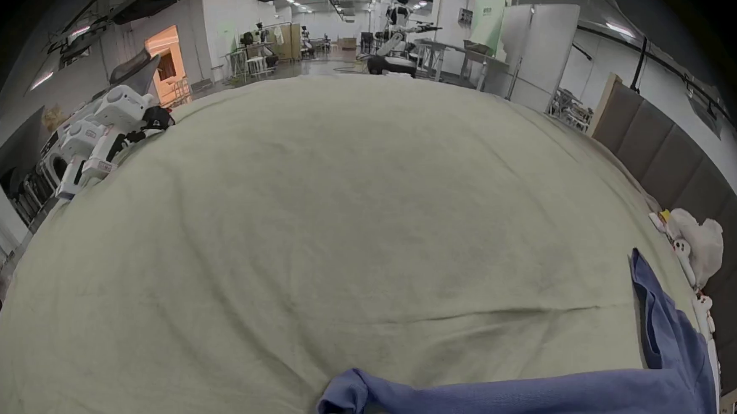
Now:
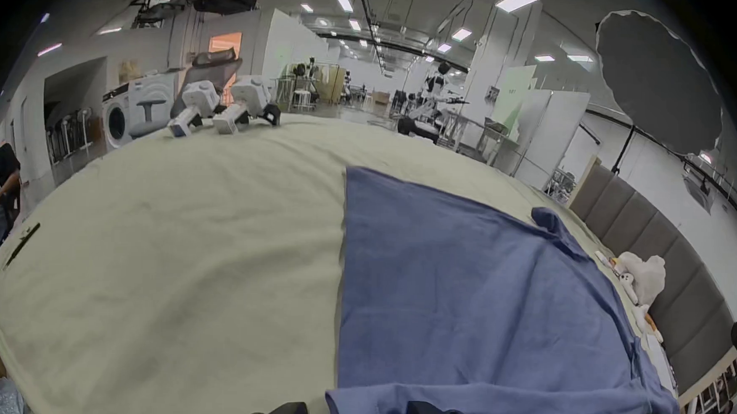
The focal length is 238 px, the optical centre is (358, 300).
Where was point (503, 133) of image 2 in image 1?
[488, 54]
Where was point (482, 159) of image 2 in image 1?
[471, 85]
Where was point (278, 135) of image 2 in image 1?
[144, 159]
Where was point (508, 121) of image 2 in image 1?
[491, 41]
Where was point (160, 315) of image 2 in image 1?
out of view
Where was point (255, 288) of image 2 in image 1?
out of view
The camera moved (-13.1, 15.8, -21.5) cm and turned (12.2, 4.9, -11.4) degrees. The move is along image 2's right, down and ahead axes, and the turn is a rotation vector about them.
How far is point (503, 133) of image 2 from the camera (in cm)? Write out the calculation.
In image 1: (488, 54)
Lens distortion: too large to triangulate
Depth ≈ 257.4 cm
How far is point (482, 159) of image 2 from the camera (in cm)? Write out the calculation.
In image 1: (471, 85)
Lens distortion: too large to triangulate
Depth ≈ 354.9 cm
